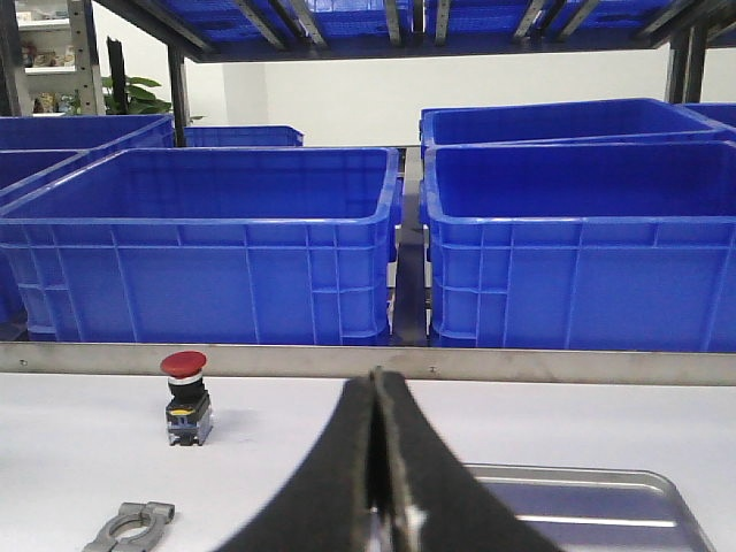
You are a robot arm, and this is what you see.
Does the spot at pixel x=286, y=237 appear deeper in the image than the spot at pixel x=635, y=199?
Answer: No
How far from the camera would you say the spot at pixel x=171, y=178 is? Answer in a sentence.
Answer: The camera sees the spot at pixel x=171, y=178 at a depth of 34.4 in.
does the spot at pixel x=604, y=104 exceed 61 in in distance from the camera
Answer: No
